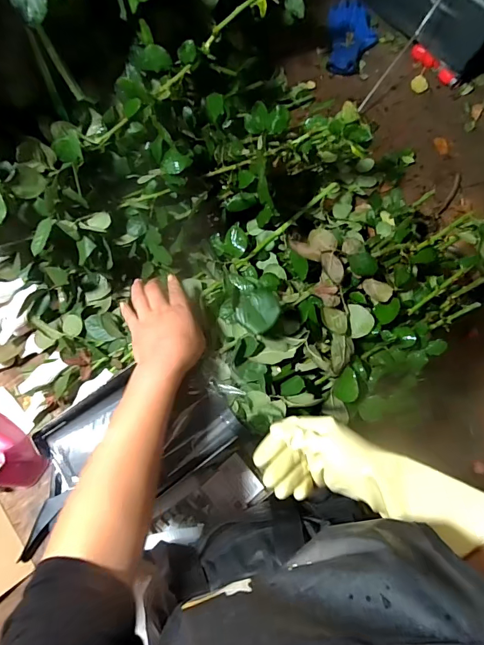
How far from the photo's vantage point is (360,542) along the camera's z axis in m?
0.30

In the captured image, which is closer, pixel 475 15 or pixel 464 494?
pixel 464 494

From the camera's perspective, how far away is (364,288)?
583 millimetres

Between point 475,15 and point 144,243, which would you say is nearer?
point 144,243

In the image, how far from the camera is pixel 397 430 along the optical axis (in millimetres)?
1476

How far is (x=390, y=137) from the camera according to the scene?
2.682ft

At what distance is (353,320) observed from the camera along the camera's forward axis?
572 millimetres

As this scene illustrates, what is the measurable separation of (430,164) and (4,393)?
90.5 cm

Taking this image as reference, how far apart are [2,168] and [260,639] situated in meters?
0.61

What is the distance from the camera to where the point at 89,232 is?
1.887ft

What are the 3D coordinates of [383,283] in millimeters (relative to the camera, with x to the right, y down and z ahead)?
(210, -59, 589)

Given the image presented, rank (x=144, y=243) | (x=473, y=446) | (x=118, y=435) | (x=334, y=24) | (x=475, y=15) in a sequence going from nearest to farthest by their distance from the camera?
(x=118, y=435) < (x=144, y=243) < (x=475, y=15) < (x=334, y=24) < (x=473, y=446)

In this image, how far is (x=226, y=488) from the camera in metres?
0.62

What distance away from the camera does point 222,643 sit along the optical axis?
0.21 metres

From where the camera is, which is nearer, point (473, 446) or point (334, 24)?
point (334, 24)

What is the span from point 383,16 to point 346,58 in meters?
0.15

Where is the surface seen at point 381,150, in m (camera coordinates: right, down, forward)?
(0.286, -0.353, 0.812)

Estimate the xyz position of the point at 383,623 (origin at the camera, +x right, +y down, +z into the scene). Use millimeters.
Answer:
(84, 179, 238)

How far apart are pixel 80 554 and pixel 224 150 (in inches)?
21.98

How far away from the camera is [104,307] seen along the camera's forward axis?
2.175ft

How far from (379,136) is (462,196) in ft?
0.68

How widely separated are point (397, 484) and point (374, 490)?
2.6 cm

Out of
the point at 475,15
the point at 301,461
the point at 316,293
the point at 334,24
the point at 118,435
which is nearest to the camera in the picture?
the point at 118,435
